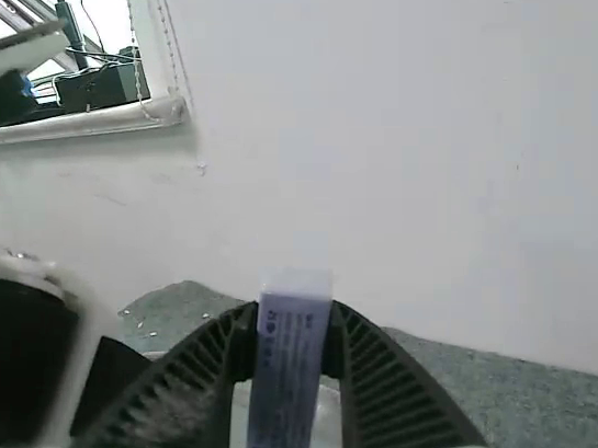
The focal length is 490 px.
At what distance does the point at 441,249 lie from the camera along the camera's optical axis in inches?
18.07

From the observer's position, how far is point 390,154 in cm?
46.2

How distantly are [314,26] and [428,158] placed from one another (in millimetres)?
167

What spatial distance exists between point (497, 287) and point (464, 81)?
182mm

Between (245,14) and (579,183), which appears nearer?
(579,183)

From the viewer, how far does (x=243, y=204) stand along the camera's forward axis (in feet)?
2.01

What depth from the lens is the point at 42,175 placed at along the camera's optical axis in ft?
3.08

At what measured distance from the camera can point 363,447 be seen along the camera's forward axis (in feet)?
0.27

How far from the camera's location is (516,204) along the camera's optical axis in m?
0.40

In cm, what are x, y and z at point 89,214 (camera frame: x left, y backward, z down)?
(36.3, -87.9, -1.7)

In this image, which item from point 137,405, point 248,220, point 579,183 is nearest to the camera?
point 137,405

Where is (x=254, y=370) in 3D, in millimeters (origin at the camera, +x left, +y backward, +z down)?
(11, -122, 36)

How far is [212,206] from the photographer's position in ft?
2.15

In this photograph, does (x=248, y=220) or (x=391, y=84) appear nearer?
(x=391, y=84)

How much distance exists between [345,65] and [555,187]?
0.707 feet

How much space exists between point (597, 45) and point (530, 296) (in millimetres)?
205

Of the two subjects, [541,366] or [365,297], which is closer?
[541,366]

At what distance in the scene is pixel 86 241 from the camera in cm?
92.8

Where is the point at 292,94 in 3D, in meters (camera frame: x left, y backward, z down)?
(0.007, -0.512, -0.135)

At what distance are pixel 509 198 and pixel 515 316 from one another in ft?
0.35

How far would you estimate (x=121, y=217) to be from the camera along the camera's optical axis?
2.674 feet

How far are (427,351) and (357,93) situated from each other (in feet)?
0.83

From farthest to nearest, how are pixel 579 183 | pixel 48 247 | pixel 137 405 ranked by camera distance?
pixel 48 247 > pixel 579 183 > pixel 137 405
